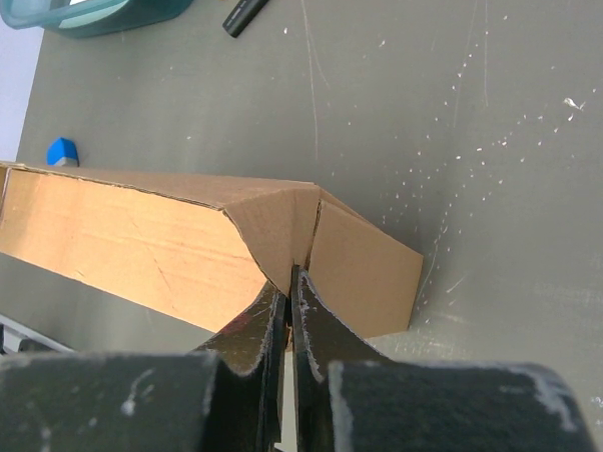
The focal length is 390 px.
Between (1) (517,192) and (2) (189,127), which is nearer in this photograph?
(1) (517,192)

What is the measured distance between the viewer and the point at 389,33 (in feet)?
1.141

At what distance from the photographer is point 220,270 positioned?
0.556ft

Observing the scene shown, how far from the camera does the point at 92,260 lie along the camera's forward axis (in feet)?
0.707

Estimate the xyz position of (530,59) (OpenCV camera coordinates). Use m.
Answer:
(0.170, -0.124, 0.288)

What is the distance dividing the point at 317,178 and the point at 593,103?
21.3cm

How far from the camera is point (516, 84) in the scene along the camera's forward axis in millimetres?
291

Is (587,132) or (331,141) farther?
(331,141)

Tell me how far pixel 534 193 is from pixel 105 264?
0.924 feet

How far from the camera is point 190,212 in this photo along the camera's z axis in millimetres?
183

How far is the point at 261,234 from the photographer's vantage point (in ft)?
0.421

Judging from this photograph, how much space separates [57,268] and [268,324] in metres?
0.195

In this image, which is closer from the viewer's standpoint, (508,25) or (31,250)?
(31,250)

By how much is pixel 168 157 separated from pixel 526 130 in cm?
37.2

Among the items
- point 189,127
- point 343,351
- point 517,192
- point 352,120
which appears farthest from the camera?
point 189,127

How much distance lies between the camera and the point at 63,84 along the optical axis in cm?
61.5

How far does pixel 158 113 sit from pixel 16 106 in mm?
374

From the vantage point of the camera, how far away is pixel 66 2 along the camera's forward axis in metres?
0.591

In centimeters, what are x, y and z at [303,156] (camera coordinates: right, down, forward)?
(0.1, -6.6, 37.5)

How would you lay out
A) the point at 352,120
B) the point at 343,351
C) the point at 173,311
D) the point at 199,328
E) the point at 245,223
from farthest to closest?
the point at 199,328
the point at 352,120
the point at 173,311
the point at 245,223
the point at 343,351

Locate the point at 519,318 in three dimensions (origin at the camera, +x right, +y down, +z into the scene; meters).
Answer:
(0.151, 0.064, 0.270)

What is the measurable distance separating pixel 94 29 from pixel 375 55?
43.4 centimetres

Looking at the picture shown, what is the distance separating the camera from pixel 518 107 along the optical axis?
0.944ft
